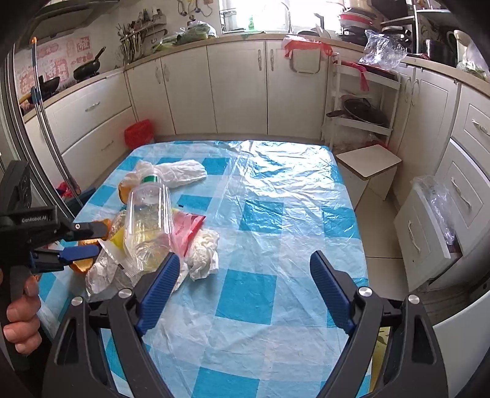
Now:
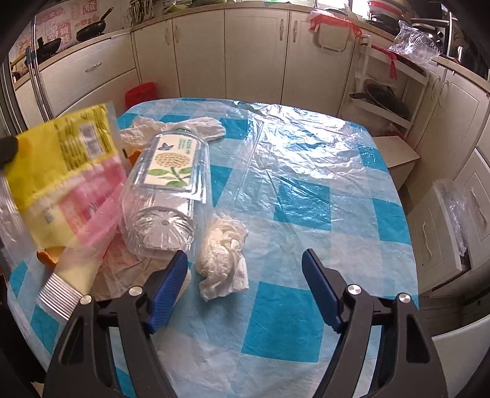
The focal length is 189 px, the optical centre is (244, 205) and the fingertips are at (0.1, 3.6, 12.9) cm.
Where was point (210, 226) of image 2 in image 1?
[195, 235]
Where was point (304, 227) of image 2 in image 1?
[261, 232]
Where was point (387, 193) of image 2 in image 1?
[337, 200]
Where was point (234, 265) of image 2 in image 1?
[210, 256]
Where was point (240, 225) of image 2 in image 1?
[214, 233]
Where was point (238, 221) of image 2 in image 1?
[213, 231]
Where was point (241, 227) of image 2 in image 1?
[214, 234]
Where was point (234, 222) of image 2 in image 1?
[209, 231]
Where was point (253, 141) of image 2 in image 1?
[227, 175]
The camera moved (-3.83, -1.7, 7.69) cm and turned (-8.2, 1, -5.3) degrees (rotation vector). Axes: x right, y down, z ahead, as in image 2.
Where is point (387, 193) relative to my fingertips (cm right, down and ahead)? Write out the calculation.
Same point in image 1: (337, 200)
Lens distortion: too large to triangulate
Depth: about 18.5 cm
Right of the camera: about 17.7 cm
Down from the camera: about -1.4 cm
Offset = (right, down, depth) - fingertips = (17.7, -1.4, 18.5) - (0.1, 3.6, 12.9) = (17.6, -5.0, 5.6) cm
Between the fingers? no
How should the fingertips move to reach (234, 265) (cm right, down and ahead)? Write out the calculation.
Same point in image 1: (210, 256)
Lens distortion: small
Corrected for the turn = (210, 256) rotated by (8.2, -1, 5.3) degrees = (204, 225)
Disparity in y = 225 - 265 = -40 px
Pixels from centre = 225 - 205 = 20 px
Depth = (focal length * move down - pixels from centre * move ahead) / disparity = (189 * (-1.7) - 20 * 7.69) / (-40) = (-321.3 - 153.8) / (-40) = -475.1 / (-40) = 11.9 cm
Right of the camera = (x - centre x) * depth / focal length = (234 - 244) * 11.9 / 189 = -0.6 cm
Down from the camera = (y - centre y) * depth / focal length = (265 - 205) * 11.9 / 189 = 3.8 cm
Offset = (right, down, depth) - fingertips = (-0.6, 3.8, 11.9) - (0.1, 3.6, 12.9) = (-0.7, 0.2, -1.0) cm
Between the fingers? yes
